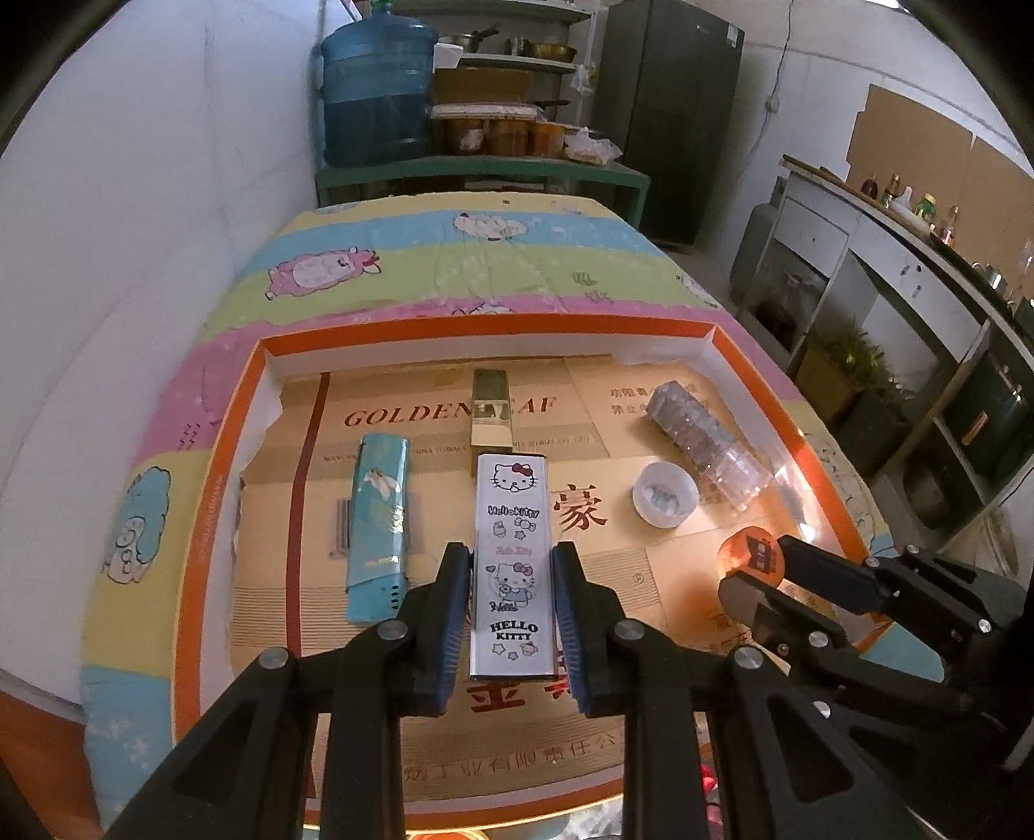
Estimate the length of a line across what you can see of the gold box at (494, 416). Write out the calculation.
Real size ≈ 1.8 cm
Edges: (471, 418), (511, 415)
Apparent size = √((511 − 471)² + (418 − 415)²) = 40 px
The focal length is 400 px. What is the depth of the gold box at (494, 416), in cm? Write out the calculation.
Distance from the camera = focal length × real size / apparent size = 400 × 1.8 / 40 = 18.0 cm
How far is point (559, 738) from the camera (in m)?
0.113
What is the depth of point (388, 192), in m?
1.060
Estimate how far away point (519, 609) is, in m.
0.111
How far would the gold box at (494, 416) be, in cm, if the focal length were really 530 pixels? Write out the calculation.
Distance from the camera = focal length × real size / apparent size = 530 × 1.8 / 40 = 23.9 cm
